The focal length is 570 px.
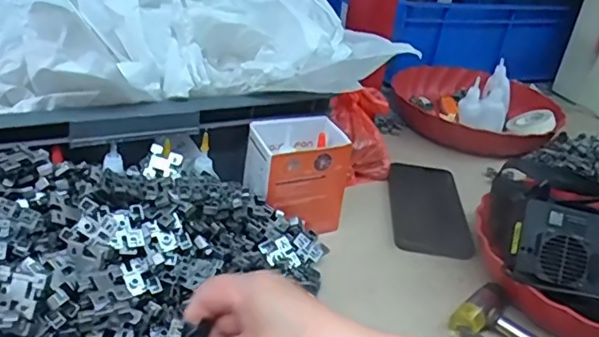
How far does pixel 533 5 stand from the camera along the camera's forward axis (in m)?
1.009

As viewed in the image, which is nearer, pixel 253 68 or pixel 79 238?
pixel 79 238

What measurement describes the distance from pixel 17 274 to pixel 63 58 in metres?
0.169

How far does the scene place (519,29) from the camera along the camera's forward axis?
1.017 metres

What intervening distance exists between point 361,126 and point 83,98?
0.328m

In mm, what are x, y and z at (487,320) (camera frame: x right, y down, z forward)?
(156, 127, 473)

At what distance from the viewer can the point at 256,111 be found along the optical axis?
55.5cm

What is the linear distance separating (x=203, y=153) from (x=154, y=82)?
0.083 meters

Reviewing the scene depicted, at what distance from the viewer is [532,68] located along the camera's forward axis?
1.062 metres

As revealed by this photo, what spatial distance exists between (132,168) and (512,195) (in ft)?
1.185

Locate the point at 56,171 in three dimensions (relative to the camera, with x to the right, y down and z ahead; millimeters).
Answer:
(-177, 2, 415)

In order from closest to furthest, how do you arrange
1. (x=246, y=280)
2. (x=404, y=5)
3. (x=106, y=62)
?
(x=246, y=280) → (x=106, y=62) → (x=404, y=5)

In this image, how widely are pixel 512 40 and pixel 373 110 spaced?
0.431 metres

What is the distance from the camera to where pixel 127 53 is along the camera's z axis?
521 millimetres

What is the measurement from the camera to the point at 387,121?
2.661 ft

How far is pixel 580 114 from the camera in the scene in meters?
0.963

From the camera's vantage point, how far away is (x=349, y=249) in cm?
54.9

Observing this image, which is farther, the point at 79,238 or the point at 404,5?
the point at 404,5

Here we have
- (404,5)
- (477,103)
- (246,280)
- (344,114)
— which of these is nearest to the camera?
(246,280)

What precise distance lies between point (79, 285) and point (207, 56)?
10.72 inches

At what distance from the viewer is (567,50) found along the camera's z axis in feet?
3.359

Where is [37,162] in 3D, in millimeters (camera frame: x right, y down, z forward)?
(-192, -4, 416)

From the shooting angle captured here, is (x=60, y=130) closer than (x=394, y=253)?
Yes
